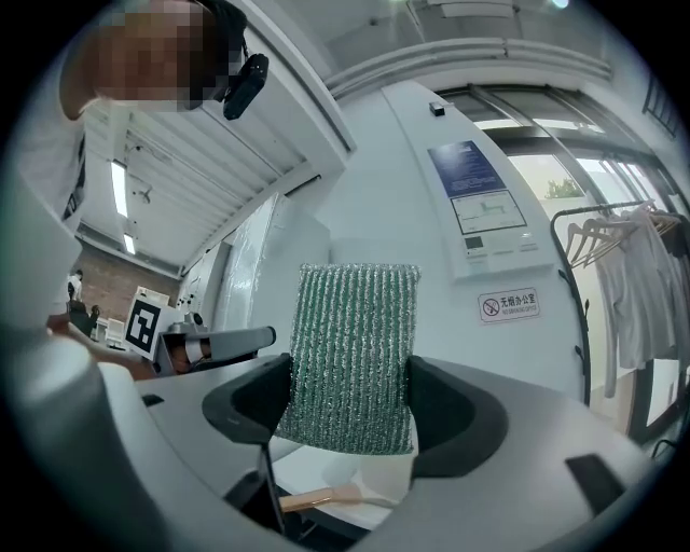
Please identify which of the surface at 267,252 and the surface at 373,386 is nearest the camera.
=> surface at 373,386
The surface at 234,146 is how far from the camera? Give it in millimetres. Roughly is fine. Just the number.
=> 1133
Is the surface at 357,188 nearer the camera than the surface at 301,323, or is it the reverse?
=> surface at 301,323
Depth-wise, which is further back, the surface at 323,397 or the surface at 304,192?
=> surface at 304,192
